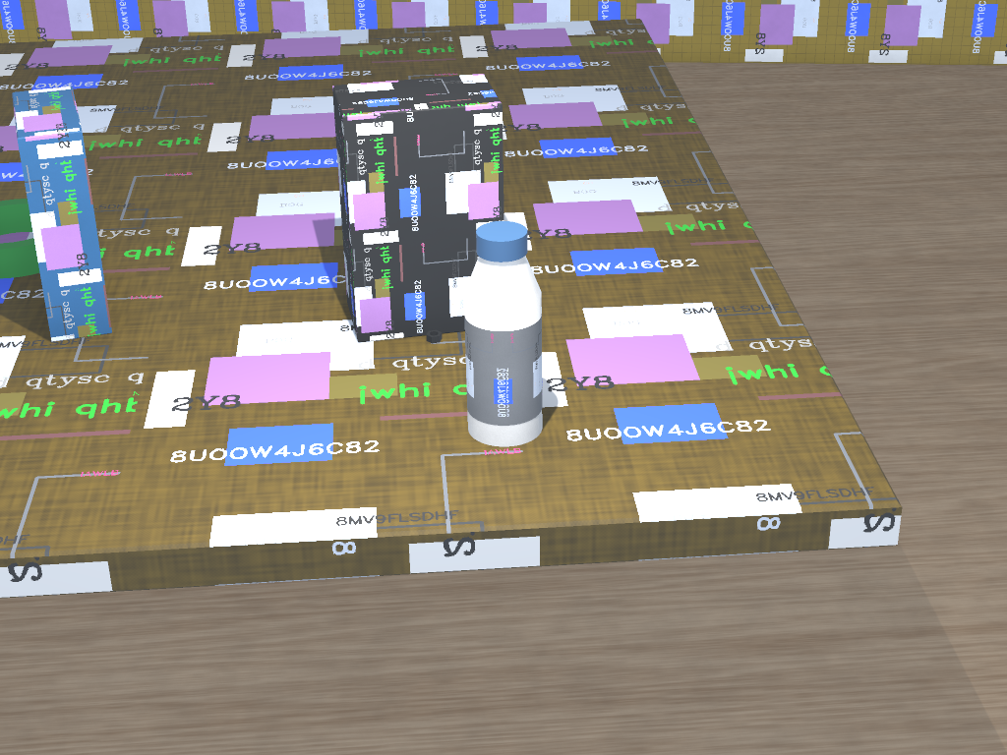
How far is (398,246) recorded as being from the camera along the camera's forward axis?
1.080 m

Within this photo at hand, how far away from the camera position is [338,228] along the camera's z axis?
4.205ft

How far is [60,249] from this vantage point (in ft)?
3.568

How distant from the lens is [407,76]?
1.612m

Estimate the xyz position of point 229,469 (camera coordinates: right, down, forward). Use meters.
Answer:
(-0.164, 0.055, 0.968)

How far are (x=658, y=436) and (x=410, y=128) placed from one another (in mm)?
256

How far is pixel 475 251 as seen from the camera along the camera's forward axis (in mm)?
1093

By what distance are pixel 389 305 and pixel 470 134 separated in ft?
0.432

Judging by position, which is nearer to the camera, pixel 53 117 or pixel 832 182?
pixel 53 117

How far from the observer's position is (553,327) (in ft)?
3.689

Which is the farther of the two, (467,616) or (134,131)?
(467,616)

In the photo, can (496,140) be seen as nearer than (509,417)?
No

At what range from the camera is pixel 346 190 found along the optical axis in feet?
3.486

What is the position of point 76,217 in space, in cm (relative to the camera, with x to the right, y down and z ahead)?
(-28.6, -10.7, 108.1)

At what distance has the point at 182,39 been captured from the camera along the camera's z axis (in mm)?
1731

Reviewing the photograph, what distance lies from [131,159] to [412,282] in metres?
0.440

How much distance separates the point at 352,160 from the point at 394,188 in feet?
0.113

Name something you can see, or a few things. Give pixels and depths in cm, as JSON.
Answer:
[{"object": "bottle", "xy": [503, 339], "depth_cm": 95.0}]
